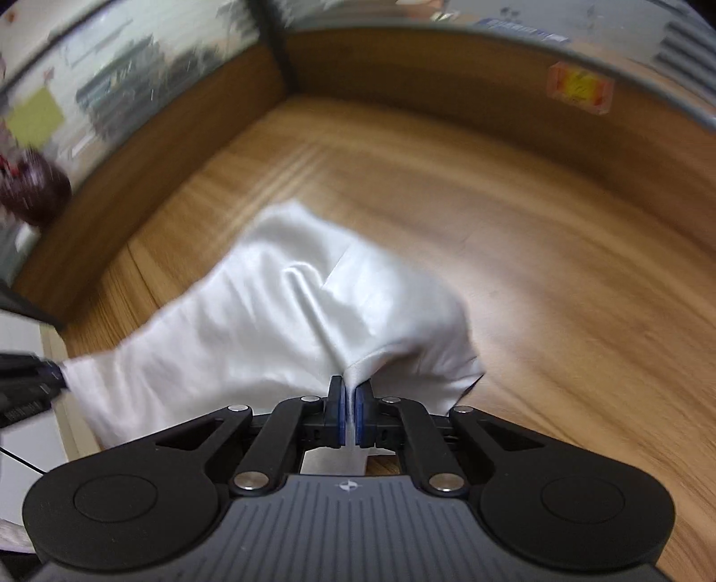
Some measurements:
<question>Is the point at 492,354 more in the foreground than the point at 342,48? Answer yes or no.</question>
<answer>Yes.</answer>
<question>The point at 309,162 vs the point at 482,42: is the first one farther from the camera? Answer yes or no.</question>
<answer>Yes.</answer>
<question>distance from camera to the point at 609,174? Roughly is fine. Don't use digits.</question>
<answer>Twenty-eight centimetres.</answer>
<question>So how far away from us is the point at 285,529 in this picture? Roughly is fine. Don't use digits.</question>
<answer>Five centimetres.</answer>
